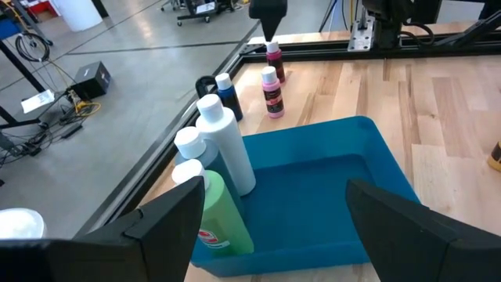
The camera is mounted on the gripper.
[request] Sliding a ruler held flat across the picture from its top edge downward, which of the green bottle at pixel 223,233 or the white cap at pixel 189,169 does the ruler reach first?
[reply] the white cap
[request] If someone said the green bottle at pixel 223,233 is nearer the camera than the magenta bottle at pixel 272,89, would they be wrong or right?
[reply] right
[request] If the white cap at pixel 189,169 tows the magenta bottle at pixel 272,89 behind it, which way is the pair heading in the image, right or left?
[reply] left
